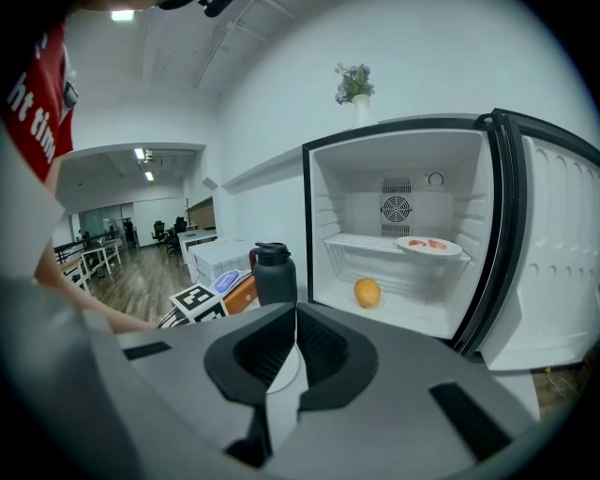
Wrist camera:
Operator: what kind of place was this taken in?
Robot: an office-like indoor space
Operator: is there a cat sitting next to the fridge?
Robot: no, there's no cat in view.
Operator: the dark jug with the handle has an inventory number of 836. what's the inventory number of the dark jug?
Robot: 836
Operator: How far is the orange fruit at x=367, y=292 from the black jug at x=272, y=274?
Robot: 10.3 inches
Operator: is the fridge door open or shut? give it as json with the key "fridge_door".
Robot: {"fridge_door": "open"}
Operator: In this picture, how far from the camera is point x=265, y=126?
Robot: 41.0 inches
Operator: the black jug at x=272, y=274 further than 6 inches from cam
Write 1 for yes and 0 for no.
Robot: 1
